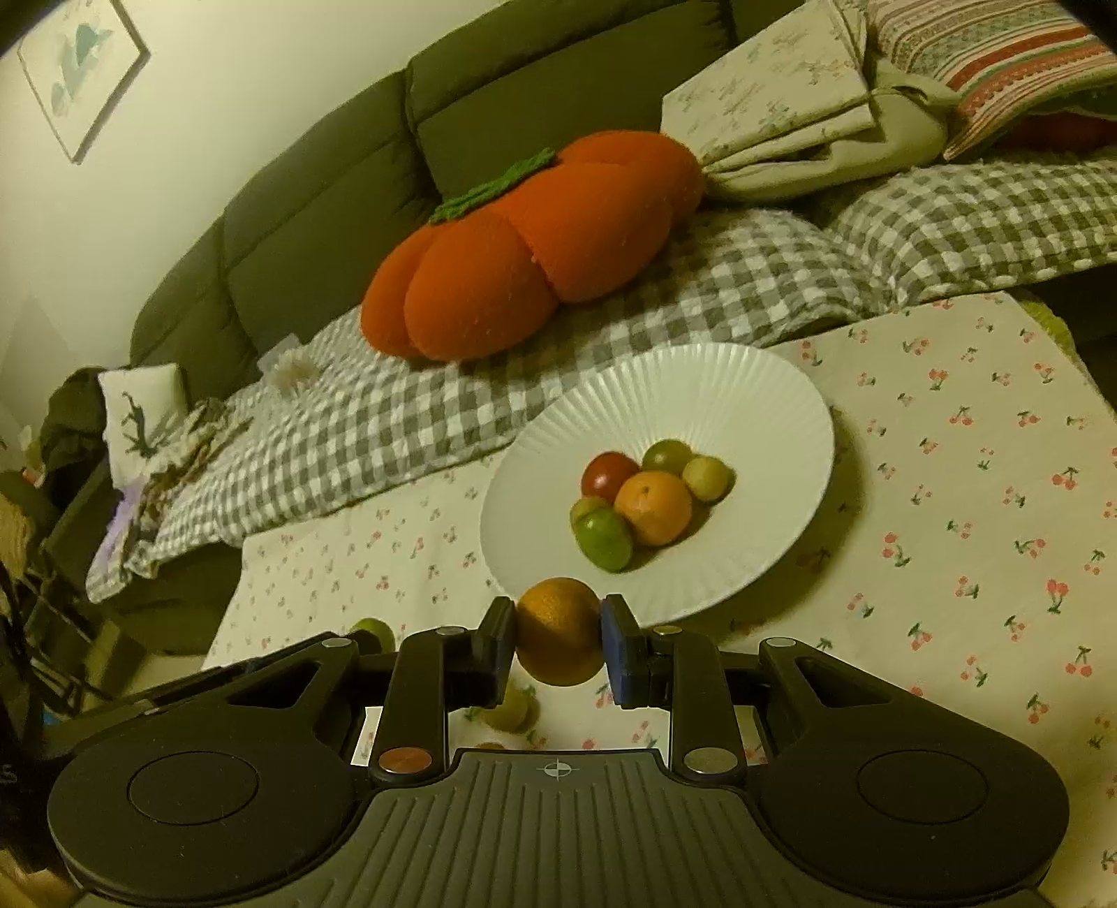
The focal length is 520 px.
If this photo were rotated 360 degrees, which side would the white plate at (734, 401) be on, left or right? right
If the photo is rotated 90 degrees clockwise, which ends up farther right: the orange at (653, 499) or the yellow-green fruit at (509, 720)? the orange
